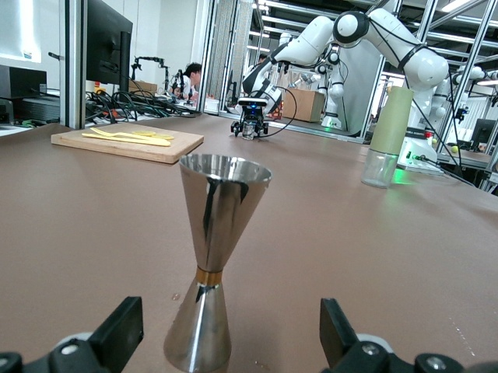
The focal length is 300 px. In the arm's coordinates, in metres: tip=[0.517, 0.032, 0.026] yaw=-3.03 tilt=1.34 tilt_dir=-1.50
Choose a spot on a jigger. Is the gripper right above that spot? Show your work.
Jigger: at (226, 186)
Going straight down, the gripper lands at: (232, 303)
Error right in the image ≈ -0.012 m
Error up in the image ≈ -0.009 m (as if seen from straight overhead; perspective puts the point's pixel above the landing spot)
Image right, in the arm's axes = (cos(yaw), sin(yaw)) = (cos(-3.03), sin(-3.03)) = (-0.994, -0.111)
Image up, in the arm's axes = (-sin(yaw), cos(yaw)) = (0.111, -0.994)
Move = error right × image right + error up × image up = -0.012 × (-0.994, -0.111) + (-0.009) × (0.111, -0.994) = (0.011, 0.010) m
Goal = tip + move = (0.517, 0.032) + (0.011, 0.010) = (0.528, 0.042) m
Distance to move = √(0.011² + 0.010²) = 0.015 m
Lined up (within 0.02 m)? 0.015 < 0.02, so yes
